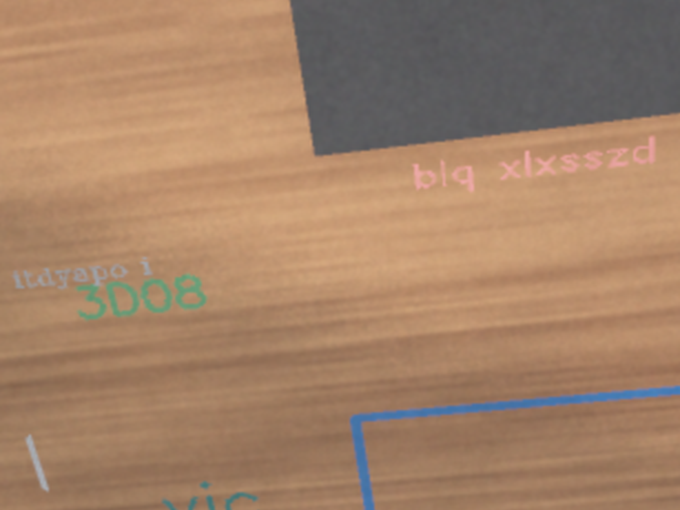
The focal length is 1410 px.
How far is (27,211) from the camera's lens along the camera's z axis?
314mm

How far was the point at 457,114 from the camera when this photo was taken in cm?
30.1

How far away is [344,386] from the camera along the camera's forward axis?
0.34 meters

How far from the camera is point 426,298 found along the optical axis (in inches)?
12.94

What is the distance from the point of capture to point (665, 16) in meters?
0.29
